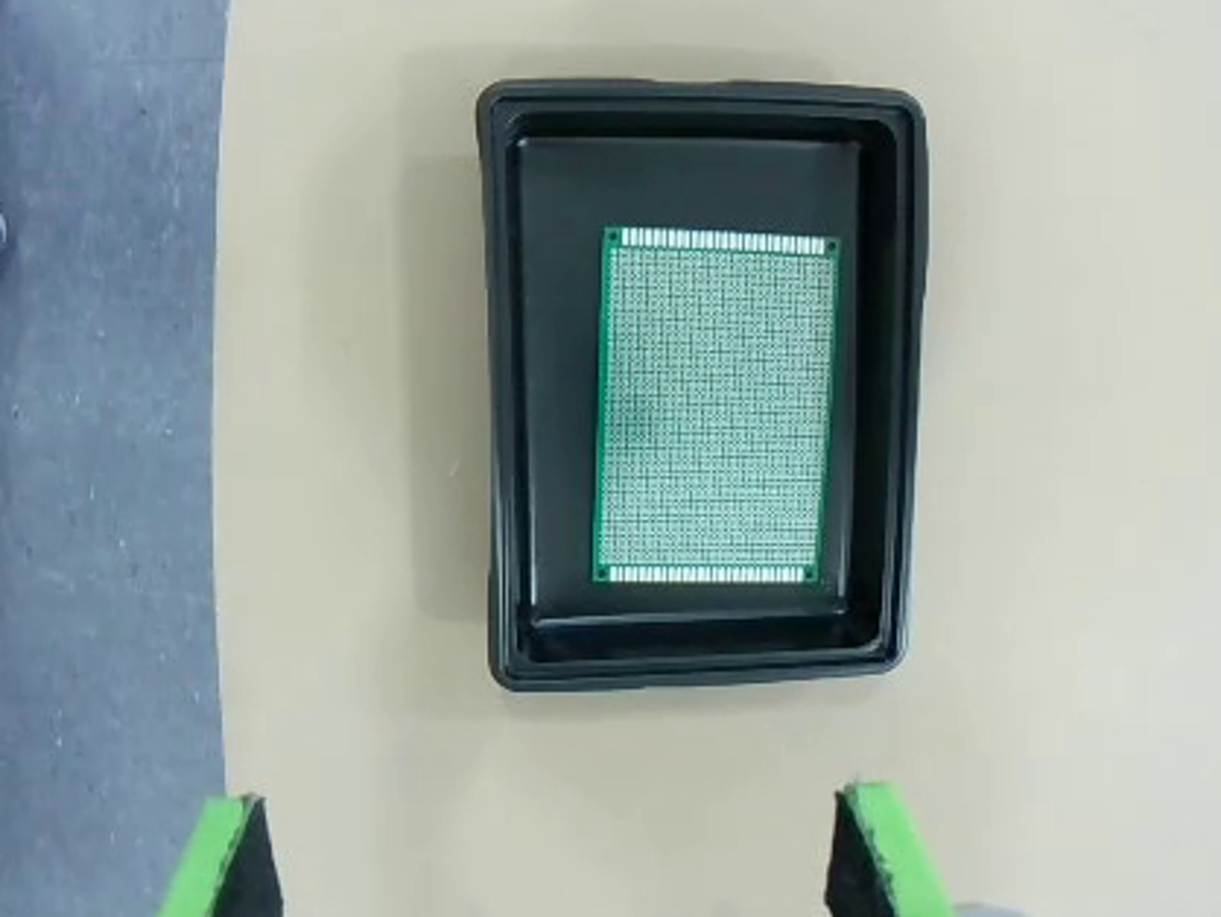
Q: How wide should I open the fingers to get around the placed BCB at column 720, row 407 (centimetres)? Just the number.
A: 7.9
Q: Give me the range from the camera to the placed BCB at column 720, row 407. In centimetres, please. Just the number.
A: 34.8
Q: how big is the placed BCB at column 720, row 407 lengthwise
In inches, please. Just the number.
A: 4.7
